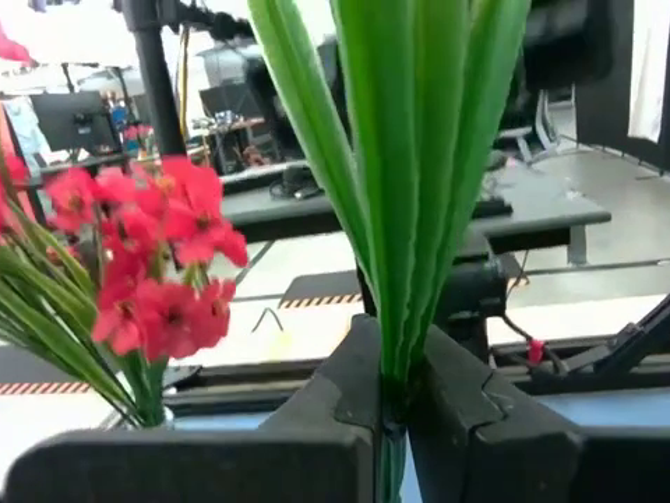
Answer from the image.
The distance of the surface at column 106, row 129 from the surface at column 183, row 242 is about 149.7 in.
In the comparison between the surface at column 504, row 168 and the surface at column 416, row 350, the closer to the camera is the surface at column 416, row 350.
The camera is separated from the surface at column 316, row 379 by 2.9 in.
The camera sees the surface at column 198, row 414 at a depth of 20.1 in.
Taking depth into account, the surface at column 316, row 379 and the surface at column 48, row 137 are 150.9 in apart.
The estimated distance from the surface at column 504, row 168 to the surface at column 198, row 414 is 39.5 in.
